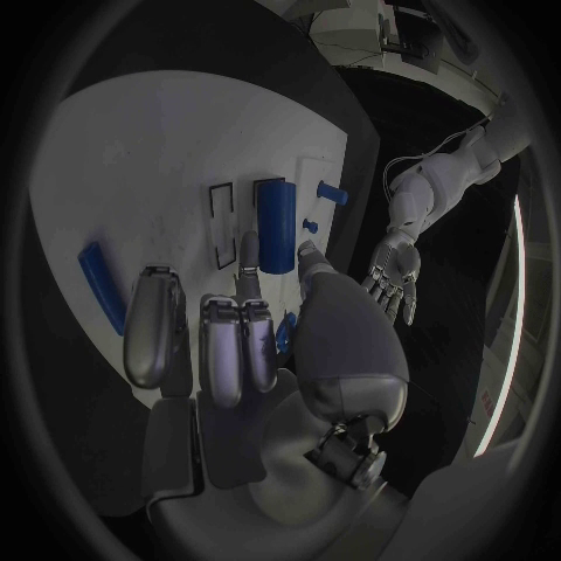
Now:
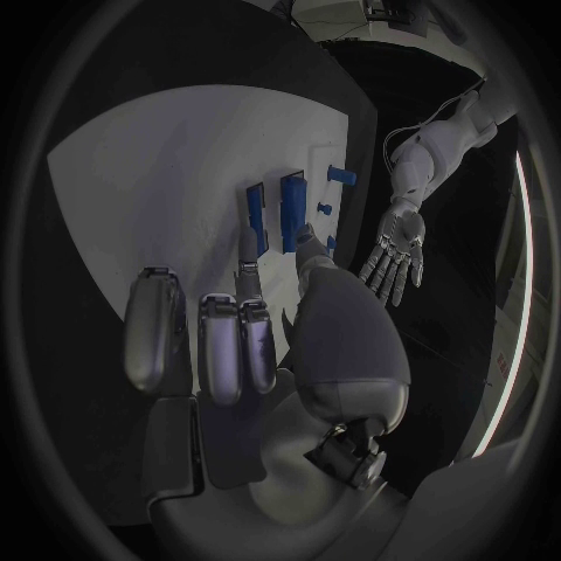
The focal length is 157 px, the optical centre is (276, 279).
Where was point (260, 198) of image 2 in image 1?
[226, 200]
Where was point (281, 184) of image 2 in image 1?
[254, 188]
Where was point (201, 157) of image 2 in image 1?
[164, 145]
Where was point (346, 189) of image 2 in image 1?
[338, 210]
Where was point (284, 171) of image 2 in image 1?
[262, 175]
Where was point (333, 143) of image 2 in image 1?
[328, 158]
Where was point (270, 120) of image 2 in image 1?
[253, 118]
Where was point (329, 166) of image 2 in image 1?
[319, 181]
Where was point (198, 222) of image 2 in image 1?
[153, 217]
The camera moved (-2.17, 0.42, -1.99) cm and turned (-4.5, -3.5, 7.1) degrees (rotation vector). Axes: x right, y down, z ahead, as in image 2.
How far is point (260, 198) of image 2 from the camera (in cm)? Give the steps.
Same point in image 1: (226, 200)
Lens distortion: too large to triangulate
Depth ≈ 12.6 cm
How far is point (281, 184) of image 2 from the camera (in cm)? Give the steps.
Same point in image 1: (254, 188)
Lens distortion: too large to triangulate
Depth ≈ 13.4 cm
